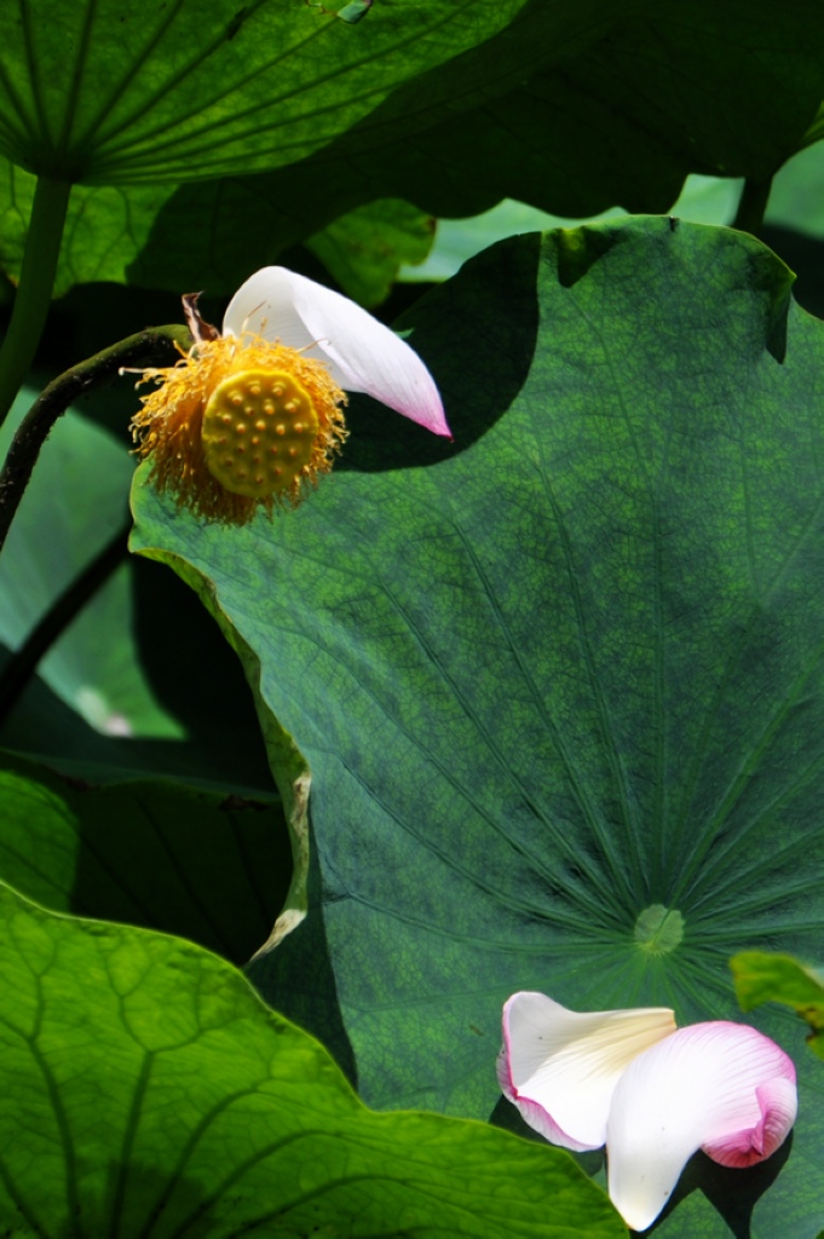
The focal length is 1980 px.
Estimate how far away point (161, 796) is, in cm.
69.2
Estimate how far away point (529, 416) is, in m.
0.704
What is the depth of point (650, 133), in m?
0.760
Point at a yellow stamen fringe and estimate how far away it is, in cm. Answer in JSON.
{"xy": [186, 411], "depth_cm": 55.8}
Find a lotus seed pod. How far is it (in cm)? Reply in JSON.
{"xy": [259, 432], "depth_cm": 55.1}
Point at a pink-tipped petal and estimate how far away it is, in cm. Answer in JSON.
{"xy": [338, 341], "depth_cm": 56.5}
